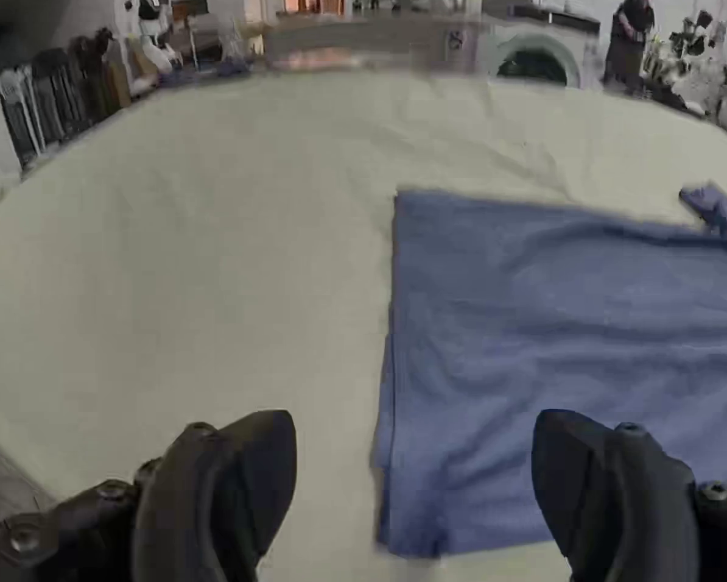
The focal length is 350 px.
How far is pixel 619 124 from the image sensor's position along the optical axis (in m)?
0.59

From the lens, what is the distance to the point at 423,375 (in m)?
0.22

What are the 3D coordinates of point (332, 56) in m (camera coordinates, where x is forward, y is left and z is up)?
(0.968, 0.124, 0.760)

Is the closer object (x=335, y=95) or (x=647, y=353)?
(x=647, y=353)

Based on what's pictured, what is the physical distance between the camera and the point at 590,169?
421mm

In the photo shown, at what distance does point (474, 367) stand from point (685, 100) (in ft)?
16.28

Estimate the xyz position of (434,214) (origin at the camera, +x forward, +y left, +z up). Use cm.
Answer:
(34.0, -7.1, 7.8)

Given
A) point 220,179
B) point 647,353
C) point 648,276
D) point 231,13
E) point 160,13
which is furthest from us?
point 231,13

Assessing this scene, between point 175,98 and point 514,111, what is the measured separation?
2.767 ft

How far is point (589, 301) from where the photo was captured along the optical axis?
0.26 m

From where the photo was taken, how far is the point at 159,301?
27.5 cm

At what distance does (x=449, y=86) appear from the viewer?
2.401ft

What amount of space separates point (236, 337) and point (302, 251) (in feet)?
0.33

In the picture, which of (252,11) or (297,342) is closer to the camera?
(297,342)

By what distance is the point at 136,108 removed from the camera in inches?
28.78

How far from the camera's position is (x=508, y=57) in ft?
4.00

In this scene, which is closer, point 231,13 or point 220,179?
point 220,179

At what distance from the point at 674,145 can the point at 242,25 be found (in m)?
1.21

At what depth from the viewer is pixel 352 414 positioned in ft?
0.70

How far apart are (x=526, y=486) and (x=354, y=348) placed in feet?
0.48

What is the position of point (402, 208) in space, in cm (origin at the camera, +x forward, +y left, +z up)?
(34.8, -3.9, 8.5)

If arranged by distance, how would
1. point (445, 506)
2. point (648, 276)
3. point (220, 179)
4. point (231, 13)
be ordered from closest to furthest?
point (445, 506), point (648, 276), point (220, 179), point (231, 13)

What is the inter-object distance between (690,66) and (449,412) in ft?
16.49
